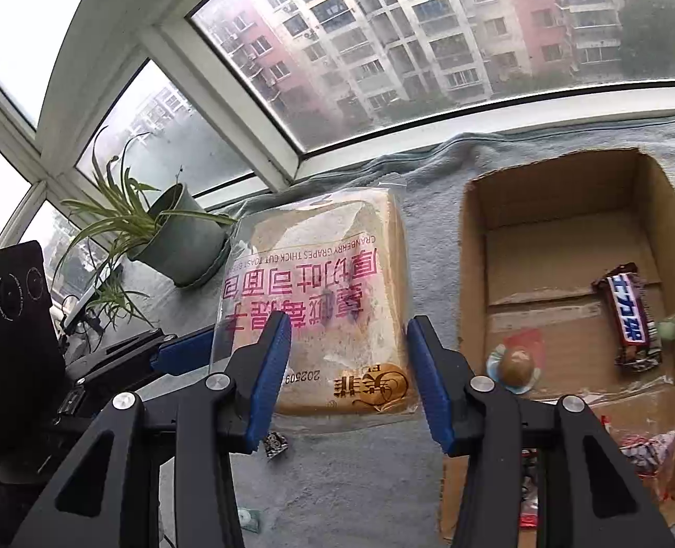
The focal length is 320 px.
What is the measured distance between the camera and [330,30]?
28.2 cm

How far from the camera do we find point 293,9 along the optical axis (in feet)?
0.87

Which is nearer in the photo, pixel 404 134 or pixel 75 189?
pixel 404 134

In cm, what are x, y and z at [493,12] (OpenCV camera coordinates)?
(15.8, -25.7, 21.3)

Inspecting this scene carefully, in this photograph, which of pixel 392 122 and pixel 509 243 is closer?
pixel 509 243

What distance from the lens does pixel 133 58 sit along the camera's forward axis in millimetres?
307

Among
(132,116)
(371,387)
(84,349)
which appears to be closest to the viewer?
(371,387)

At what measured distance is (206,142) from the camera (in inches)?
19.10

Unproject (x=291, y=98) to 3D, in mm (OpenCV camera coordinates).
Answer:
(-63, -232, 382)

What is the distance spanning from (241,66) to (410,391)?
1.387ft

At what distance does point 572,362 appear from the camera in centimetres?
17.2

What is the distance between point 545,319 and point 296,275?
18.1 cm

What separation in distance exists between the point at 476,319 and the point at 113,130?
71.6 centimetres

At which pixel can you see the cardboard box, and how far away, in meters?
[473,276], 0.212 meters

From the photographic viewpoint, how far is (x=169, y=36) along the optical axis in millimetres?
270

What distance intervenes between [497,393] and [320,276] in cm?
8.5

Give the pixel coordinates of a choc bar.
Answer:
(630, 323)

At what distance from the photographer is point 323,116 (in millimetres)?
399

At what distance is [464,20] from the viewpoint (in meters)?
0.23

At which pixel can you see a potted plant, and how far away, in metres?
[176,245], 0.419 metres
